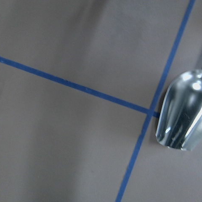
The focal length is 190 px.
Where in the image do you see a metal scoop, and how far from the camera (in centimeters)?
(190,109), 33.2 centimeters

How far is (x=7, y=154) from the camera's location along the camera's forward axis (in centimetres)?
35.6

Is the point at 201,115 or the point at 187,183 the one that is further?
the point at 187,183

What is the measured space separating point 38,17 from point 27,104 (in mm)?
161

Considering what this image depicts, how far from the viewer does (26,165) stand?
0.356 m

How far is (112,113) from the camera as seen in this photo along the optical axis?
14.13 inches

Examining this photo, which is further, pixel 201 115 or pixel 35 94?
pixel 35 94

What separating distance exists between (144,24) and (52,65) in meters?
0.189

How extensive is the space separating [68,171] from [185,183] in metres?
0.218

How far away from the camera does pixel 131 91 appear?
0.359 meters

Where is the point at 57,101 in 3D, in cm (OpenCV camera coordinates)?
(-8.1, 0.1, 35.8)

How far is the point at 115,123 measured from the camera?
14.12 inches

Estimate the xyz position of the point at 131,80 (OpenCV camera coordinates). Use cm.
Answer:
(5.6, -3.9, 36.0)

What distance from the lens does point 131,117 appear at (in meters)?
0.359

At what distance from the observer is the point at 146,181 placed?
0.359m

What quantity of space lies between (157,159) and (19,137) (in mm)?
257

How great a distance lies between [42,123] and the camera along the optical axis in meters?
0.357
